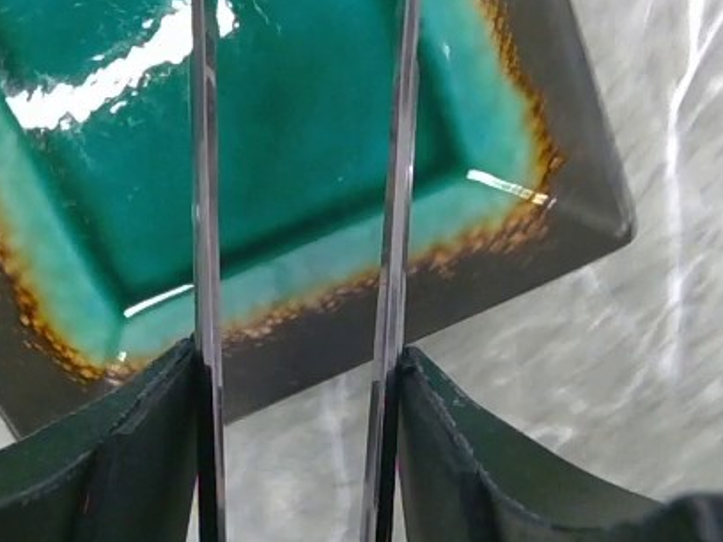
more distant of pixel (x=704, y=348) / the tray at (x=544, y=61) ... pixel (x=704, y=348)
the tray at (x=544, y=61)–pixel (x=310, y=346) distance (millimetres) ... 115
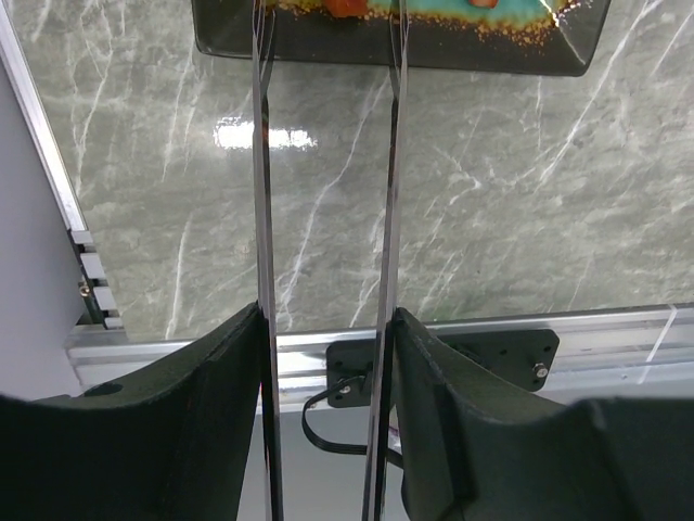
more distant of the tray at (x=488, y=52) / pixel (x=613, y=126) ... pixel (x=613, y=126)
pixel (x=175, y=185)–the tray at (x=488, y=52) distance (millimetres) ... 199
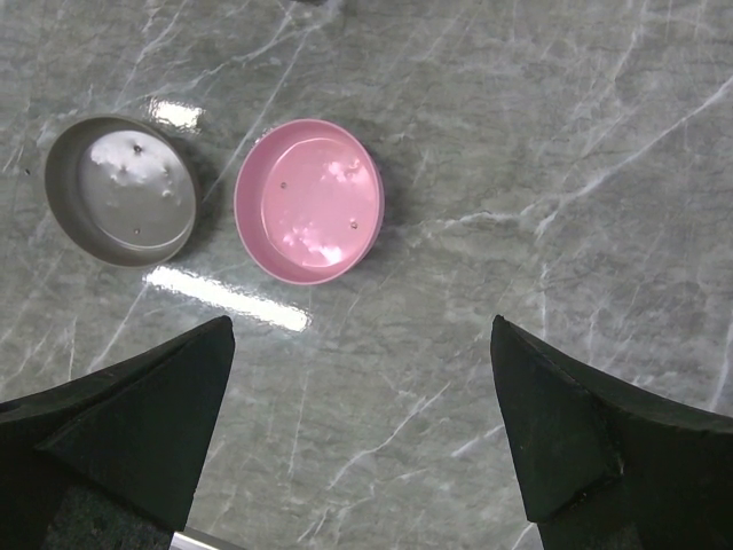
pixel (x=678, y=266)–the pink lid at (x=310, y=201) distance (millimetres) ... 260
